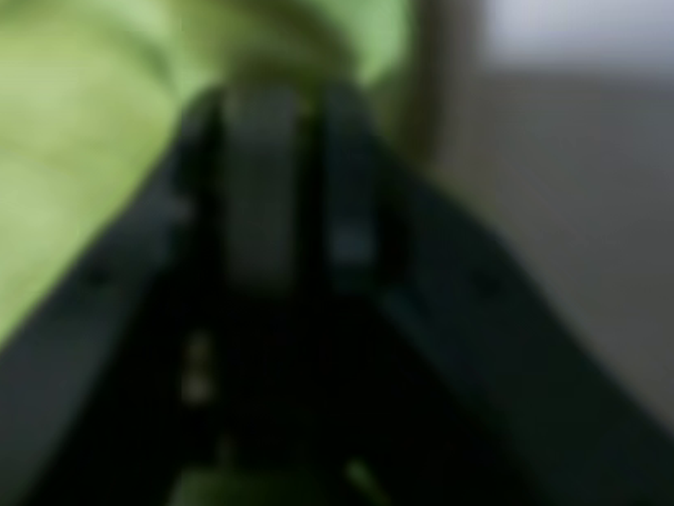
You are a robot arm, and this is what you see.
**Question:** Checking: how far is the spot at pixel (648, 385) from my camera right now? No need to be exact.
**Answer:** The camera is 13 cm from the spot at pixel (648, 385).

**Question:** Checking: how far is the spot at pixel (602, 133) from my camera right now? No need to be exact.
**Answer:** The camera is 13 cm from the spot at pixel (602, 133).

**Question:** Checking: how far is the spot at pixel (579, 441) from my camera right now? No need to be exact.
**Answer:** The camera is 7 cm from the spot at pixel (579, 441).

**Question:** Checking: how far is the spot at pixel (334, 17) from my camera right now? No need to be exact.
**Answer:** The camera is 12 cm from the spot at pixel (334, 17).

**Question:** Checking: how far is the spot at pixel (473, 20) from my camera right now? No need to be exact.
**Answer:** The camera is 13 cm from the spot at pixel (473, 20).

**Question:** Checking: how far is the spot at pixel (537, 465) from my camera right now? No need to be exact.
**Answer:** The camera is 6 cm from the spot at pixel (537, 465).

